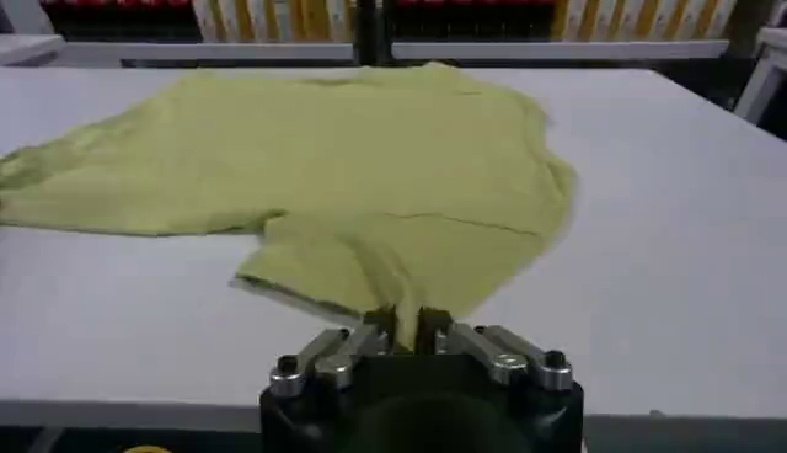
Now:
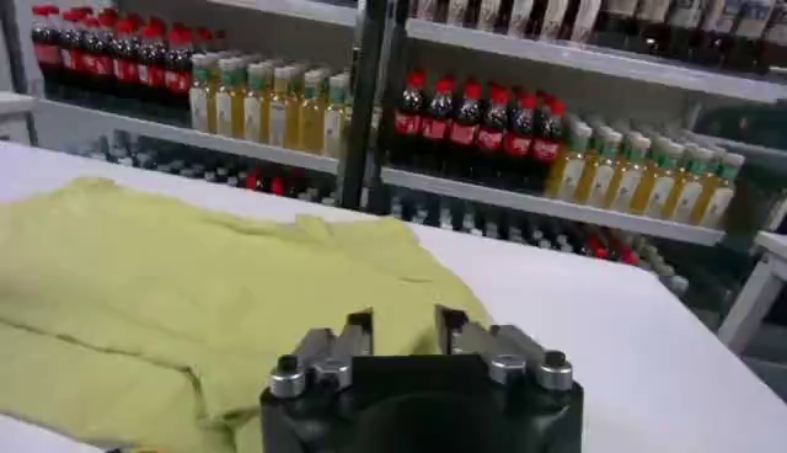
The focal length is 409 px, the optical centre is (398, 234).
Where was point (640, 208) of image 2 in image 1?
[644, 33]
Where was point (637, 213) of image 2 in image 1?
[642, 39]
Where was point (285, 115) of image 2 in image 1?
[289, 8]
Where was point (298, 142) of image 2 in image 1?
[306, 33]
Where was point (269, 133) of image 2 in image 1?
[279, 30]
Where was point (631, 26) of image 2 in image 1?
out of view
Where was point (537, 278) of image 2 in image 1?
[555, 90]
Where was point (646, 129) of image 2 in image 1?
out of view
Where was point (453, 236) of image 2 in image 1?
[478, 73]
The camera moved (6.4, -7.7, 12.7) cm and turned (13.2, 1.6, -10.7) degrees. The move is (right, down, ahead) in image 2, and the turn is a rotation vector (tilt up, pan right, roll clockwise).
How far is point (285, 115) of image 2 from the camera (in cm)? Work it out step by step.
Same point in image 1: (289, 8)
Lens distortion: small
Without the rotation = (289, 8) rotated by (-13.2, -1.6, 10.7) degrees = (320, 102)
Shift in x = 320 - 285 = 35 px
Pixels from centre = 320 - 398 = -78 px
Depth = (focal length × move right - pixels from centre × move ahead) / shift = (409 × 6.4 - (-78) × 12.7) / 35 = (2617.6 - (-990.6)) / 35 = 3608.2 / 35 = 103.1 cm
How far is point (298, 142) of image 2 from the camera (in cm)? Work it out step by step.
Same point in image 1: (306, 33)
Lens distortion: small
Without the rotation = (306, 33) rotated by (-13.2, -1.6, 10.7) degrees = (330, 126)
Shift in x = 330 - 298 = 32 px
Pixels from centre = 330 - 398 = -68 px
Depth = (focal length × move right - pixels from centre × move ahead) / shift = (409 × 6.4 - (-68) × 12.7) / 32 = (2617.6 - (-863.6)) / 32 = 3481.2 / 32 = 108.8 cm
